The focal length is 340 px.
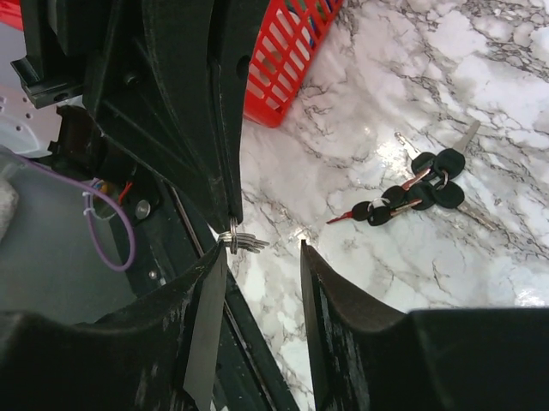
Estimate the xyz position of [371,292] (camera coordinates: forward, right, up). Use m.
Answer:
(0.337, 0.095, -0.086)

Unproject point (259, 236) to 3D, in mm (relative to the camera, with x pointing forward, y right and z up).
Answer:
(412, -21, -36)

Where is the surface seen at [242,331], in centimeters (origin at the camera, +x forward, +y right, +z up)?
(40.0, -4.1, -14.8)

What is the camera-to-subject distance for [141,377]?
5.7cm

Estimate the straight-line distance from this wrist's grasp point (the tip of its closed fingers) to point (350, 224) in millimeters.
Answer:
229

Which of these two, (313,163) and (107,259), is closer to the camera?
(313,163)

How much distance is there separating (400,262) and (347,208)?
0.256 feet

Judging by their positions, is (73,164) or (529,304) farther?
(73,164)

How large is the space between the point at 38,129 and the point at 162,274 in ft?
0.766

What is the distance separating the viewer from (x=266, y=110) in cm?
38.0

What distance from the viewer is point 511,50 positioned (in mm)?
321

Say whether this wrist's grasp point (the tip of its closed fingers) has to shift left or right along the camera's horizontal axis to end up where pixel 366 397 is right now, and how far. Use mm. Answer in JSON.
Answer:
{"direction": "right", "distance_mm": 20}

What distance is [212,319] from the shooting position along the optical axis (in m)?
0.111

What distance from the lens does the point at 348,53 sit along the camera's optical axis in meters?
0.404

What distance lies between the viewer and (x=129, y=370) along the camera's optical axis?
0.054m

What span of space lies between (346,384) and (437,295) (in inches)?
11.27

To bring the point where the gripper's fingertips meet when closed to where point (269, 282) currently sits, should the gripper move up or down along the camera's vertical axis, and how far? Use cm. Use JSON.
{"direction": "down", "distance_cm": 6.8}

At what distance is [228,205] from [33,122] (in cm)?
35.0

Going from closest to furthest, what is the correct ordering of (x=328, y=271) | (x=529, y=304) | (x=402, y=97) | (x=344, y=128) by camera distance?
(x=328, y=271), (x=529, y=304), (x=402, y=97), (x=344, y=128)

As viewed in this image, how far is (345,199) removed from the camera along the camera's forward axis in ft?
1.214

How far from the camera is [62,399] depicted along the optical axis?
41mm

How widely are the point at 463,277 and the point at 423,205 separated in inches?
2.95

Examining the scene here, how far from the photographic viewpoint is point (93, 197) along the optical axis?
0.584 m

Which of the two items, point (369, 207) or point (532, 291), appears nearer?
point (532, 291)

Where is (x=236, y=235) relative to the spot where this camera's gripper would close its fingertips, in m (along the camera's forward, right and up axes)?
(0.017, -0.014, 0.006)

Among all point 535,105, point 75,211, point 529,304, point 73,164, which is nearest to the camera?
point 529,304

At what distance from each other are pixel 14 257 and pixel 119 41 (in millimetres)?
752
